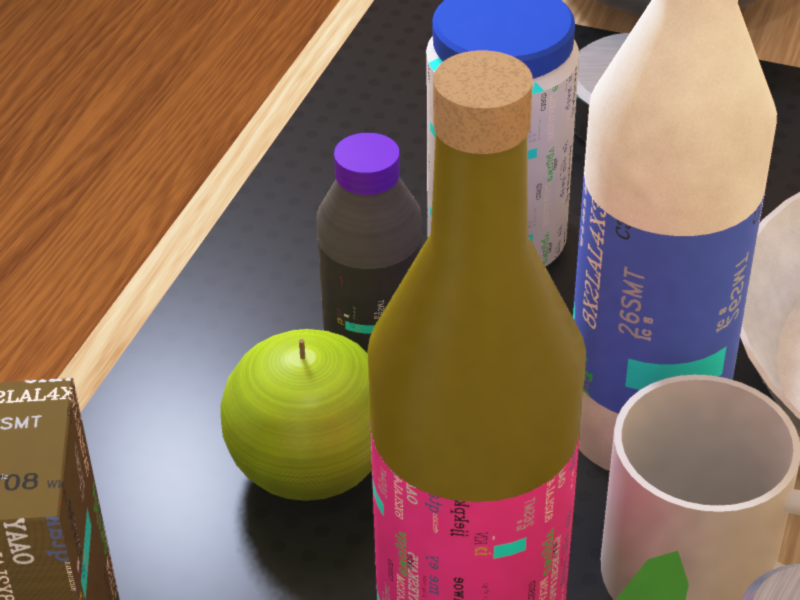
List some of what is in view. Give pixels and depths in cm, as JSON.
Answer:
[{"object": "bottle", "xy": [476, 370], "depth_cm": 54.7}]

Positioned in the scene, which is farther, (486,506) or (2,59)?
(2,59)

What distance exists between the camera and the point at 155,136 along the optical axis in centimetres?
209.4

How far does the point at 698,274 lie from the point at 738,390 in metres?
0.06

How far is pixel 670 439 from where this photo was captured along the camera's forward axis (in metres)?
0.74

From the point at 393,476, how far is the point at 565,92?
290 millimetres

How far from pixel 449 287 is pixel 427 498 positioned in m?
0.09

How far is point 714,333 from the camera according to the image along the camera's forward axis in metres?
0.72

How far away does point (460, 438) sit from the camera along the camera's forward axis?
55.7 cm

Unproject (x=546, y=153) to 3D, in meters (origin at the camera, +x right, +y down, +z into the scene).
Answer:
(0.073, -0.073, 0.830)

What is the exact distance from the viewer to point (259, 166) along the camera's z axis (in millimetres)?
961

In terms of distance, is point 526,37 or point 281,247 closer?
point 526,37

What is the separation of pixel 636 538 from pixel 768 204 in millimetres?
302

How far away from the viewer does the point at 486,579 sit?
608mm

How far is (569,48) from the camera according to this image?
0.81 metres

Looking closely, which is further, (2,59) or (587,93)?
(2,59)

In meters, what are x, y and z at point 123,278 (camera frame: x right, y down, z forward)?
(-0.314, -0.024, 1.898)

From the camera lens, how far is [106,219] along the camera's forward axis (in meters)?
1.98
